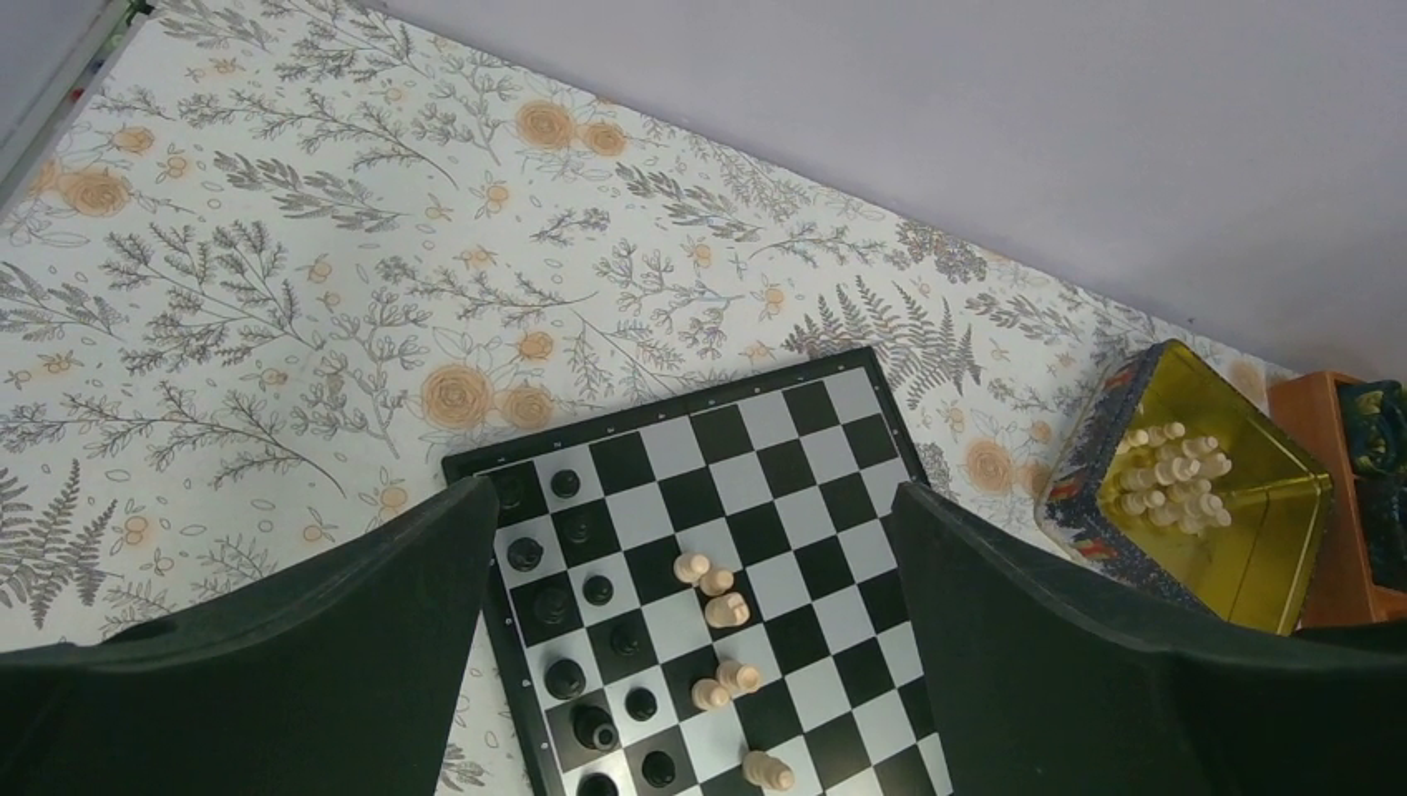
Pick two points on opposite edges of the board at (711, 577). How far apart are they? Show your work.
Actual size ≈ 20.0 cm
Edges: (665, 401), (757, 749)
Size in pixels = √((757 − 665)² + (749 − 401)²) = 360 px
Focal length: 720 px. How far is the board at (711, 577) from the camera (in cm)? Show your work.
Distance from the camera = focal length × actual size ÷ size in pixels = 720 × 20.0 ÷ 360 = 40.0 cm
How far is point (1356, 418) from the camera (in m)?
0.546
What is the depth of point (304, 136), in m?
0.430
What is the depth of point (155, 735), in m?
0.057
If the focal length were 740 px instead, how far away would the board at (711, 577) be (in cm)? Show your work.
Distance from the camera = focal length × actual size ÷ size in pixels = 740 × 20.0 ÷ 360 = 41.1 cm
